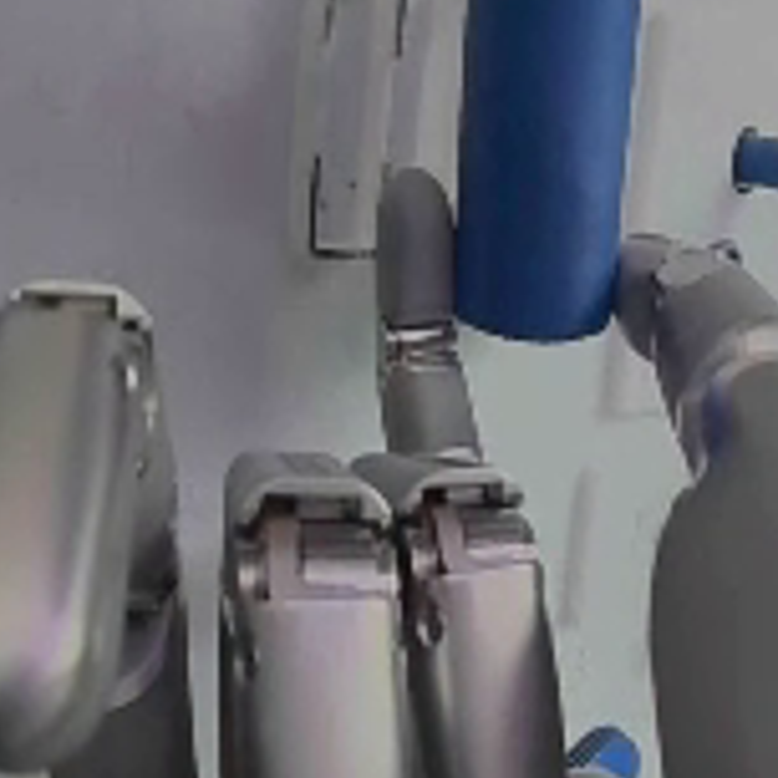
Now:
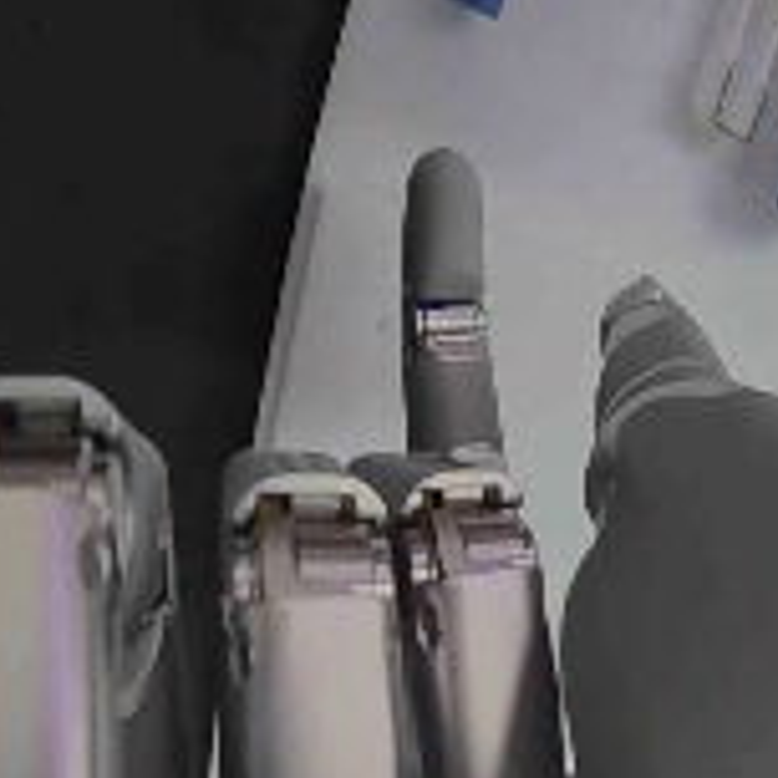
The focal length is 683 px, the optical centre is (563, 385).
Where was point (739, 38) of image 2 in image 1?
[320, 114]
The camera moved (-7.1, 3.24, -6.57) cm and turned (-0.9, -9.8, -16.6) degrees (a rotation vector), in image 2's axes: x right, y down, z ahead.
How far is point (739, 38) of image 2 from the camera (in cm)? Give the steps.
Match in image 1: (320, 114)
Lens distortion: too large to triangulate
Estimated depth: about 21.0 cm
